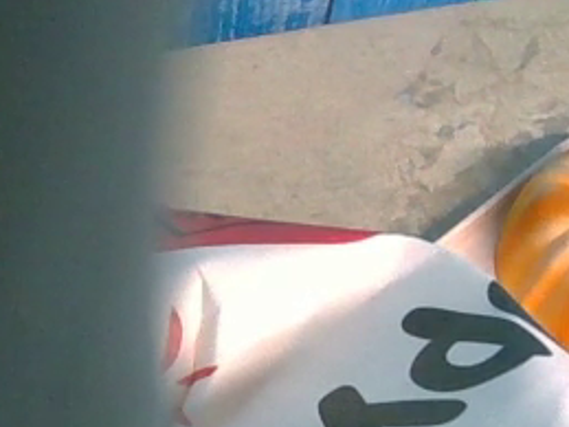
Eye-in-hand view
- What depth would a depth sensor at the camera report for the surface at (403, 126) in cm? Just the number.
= 44.5
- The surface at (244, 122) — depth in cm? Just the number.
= 43.2
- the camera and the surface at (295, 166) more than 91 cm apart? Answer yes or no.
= No.
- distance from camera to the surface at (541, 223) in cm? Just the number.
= 36.0
